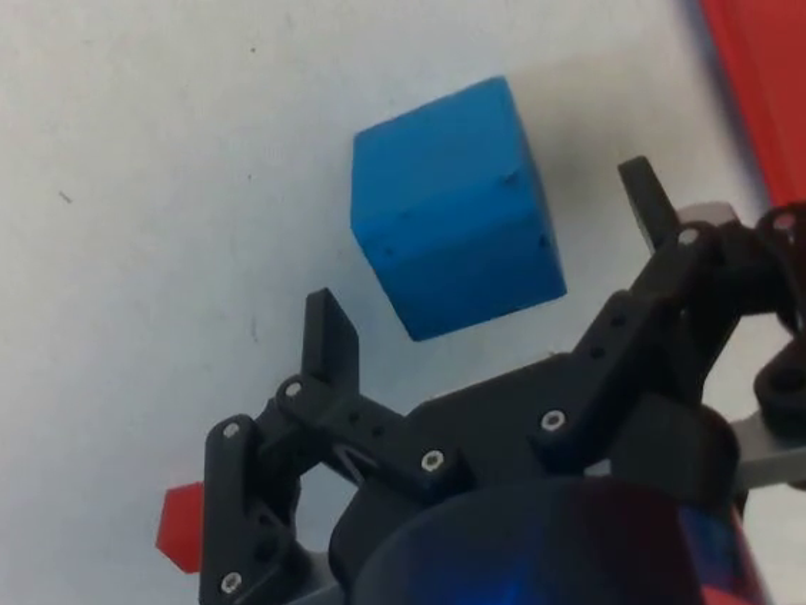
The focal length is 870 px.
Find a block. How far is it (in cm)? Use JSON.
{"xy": [456, 203], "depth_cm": 23.4}
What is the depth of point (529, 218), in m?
0.235
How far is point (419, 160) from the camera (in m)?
0.248
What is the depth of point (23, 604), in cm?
49.1
